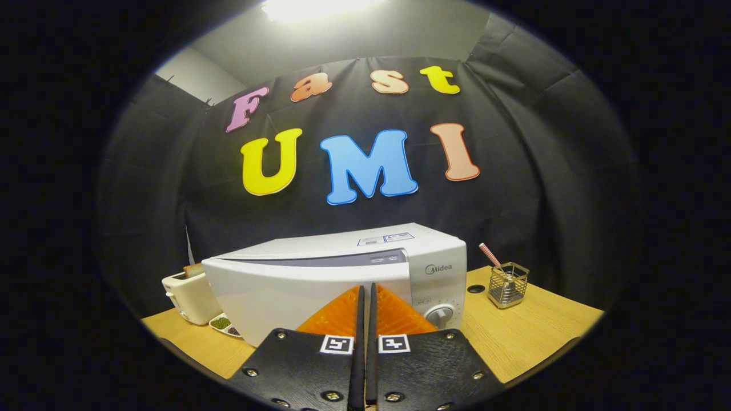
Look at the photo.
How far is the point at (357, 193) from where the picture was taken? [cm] 66.7 centimeters
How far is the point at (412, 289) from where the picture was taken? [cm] 20.2 centimeters
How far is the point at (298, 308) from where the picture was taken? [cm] 16.3 centimeters
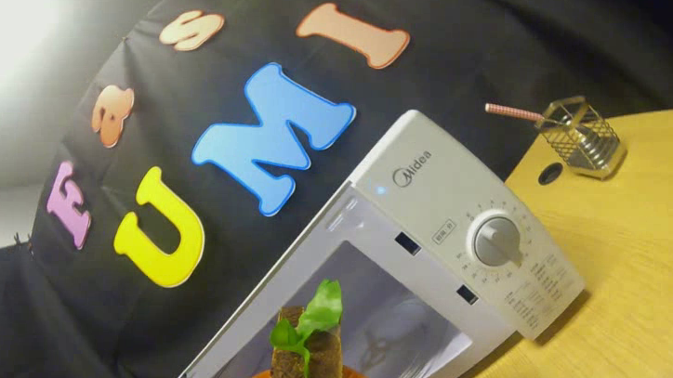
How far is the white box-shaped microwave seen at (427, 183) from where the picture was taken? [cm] 20.4 centimeters
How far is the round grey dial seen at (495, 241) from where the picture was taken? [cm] 19.8 centimeters
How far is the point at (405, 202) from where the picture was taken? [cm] 20.7 centimeters
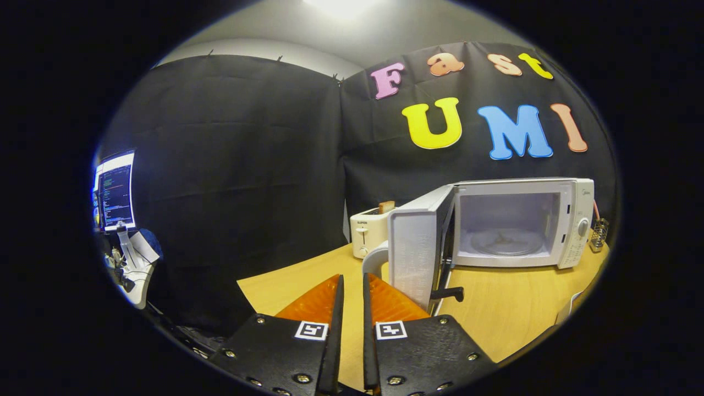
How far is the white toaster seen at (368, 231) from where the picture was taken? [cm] 54.2 centimeters
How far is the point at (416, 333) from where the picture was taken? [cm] 5.8 centimeters
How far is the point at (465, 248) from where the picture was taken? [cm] 43.4 centimeters
